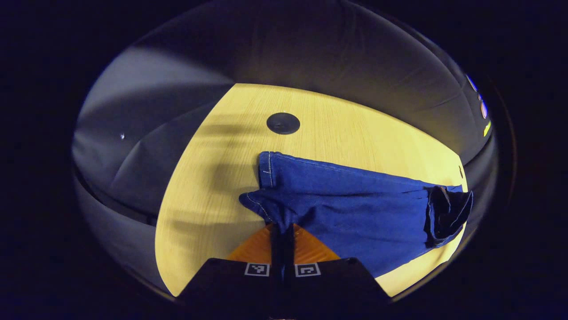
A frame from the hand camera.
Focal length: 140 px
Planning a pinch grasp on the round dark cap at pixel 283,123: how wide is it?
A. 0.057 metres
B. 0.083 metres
A. 0.057 metres
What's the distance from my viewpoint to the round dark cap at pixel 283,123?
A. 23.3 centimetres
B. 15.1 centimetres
A. 23.3 centimetres
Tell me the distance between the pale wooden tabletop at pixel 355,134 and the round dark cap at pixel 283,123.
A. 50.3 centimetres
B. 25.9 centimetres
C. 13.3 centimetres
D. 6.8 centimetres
C. 13.3 centimetres
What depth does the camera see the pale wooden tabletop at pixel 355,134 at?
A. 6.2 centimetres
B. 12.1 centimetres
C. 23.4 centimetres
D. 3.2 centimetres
C. 23.4 centimetres
